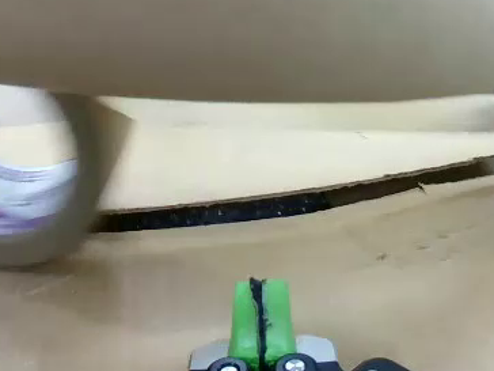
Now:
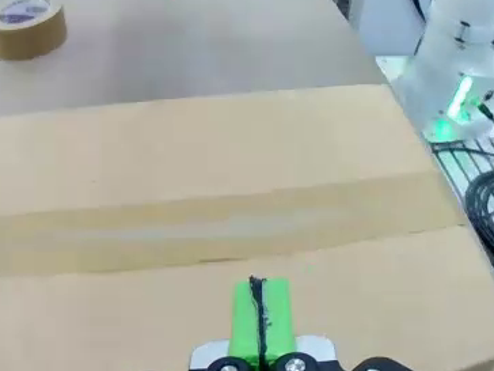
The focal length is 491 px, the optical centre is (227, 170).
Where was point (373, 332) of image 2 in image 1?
[484, 312]
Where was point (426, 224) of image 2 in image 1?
out of view
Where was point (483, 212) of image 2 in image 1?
out of view
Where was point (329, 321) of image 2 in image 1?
[421, 303]
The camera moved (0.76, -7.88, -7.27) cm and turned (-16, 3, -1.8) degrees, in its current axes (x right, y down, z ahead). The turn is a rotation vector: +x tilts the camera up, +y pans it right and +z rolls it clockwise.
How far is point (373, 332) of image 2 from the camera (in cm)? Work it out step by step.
Match in image 1: (484, 312)
Lens distortion: too large to triangulate
Estimated depth: about 24.9 cm
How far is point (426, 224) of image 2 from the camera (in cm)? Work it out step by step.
Match in image 1: out of view, so can't triangulate
Estimated depth: about 29.7 cm
